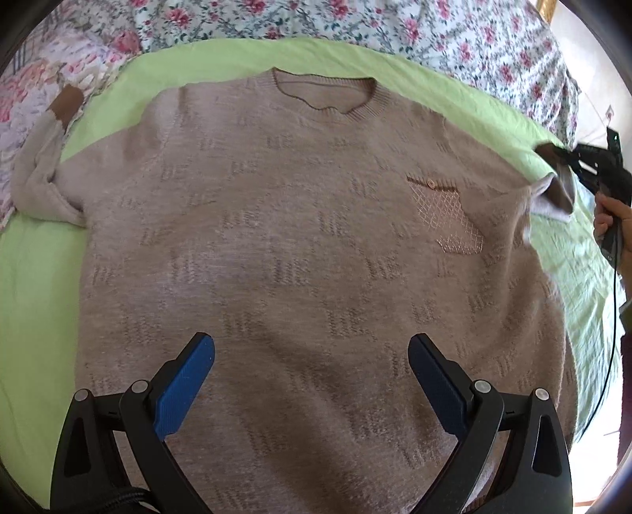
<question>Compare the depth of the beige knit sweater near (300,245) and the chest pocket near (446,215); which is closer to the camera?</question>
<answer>beige knit sweater</answer>
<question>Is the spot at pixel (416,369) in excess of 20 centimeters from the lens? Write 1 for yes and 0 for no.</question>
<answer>0</answer>
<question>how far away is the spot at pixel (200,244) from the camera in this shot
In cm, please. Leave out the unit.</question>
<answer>14.1</answer>
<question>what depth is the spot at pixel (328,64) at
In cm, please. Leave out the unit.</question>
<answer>28.8</answer>
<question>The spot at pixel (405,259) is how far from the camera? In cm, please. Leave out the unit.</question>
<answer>17.7</answer>
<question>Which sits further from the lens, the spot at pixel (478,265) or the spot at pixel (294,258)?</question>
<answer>spot at pixel (478,265)</answer>
